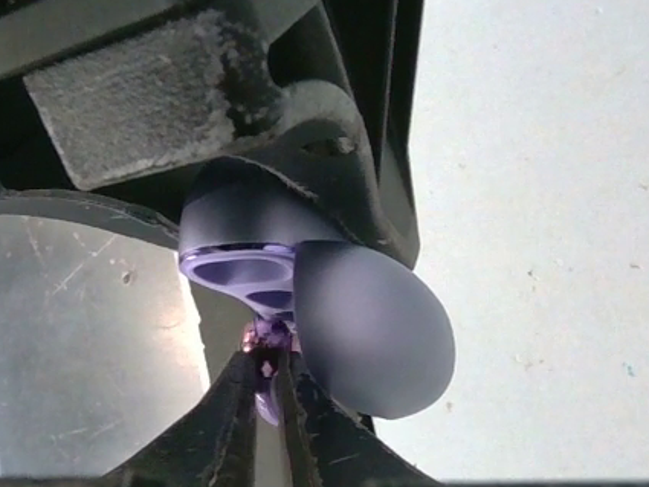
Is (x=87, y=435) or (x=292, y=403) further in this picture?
(x=87, y=435)

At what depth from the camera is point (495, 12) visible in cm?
34.2

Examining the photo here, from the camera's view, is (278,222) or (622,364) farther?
(622,364)

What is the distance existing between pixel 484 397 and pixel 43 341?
16.40 inches

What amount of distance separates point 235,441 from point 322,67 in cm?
5.1

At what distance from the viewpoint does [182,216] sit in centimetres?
12.4

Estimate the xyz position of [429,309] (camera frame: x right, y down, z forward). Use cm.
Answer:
(1.8, 1.2, 11.8)

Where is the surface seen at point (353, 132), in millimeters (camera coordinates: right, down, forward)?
(4, -15, 89)

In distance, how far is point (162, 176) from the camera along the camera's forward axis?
0.13 metres

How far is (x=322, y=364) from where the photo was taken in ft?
0.36

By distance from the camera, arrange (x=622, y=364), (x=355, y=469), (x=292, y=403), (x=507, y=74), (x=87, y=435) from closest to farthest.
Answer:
(x=355, y=469) < (x=292, y=403) < (x=622, y=364) < (x=507, y=74) < (x=87, y=435)

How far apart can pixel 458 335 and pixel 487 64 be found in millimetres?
140

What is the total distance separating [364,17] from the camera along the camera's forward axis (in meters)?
0.12

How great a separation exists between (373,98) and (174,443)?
0.07 meters

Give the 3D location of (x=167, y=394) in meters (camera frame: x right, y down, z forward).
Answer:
(-0.121, 0.116, 0.489)

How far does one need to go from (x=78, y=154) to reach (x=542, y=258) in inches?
11.93

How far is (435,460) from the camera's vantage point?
369 millimetres

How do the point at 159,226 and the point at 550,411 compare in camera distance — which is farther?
the point at 550,411

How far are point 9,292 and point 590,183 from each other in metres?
0.53

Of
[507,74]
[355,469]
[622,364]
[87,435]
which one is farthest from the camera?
[87,435]

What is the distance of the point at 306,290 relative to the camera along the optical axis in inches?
4.38

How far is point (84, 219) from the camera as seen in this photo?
0.13 meters

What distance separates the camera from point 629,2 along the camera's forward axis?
1.009 feet
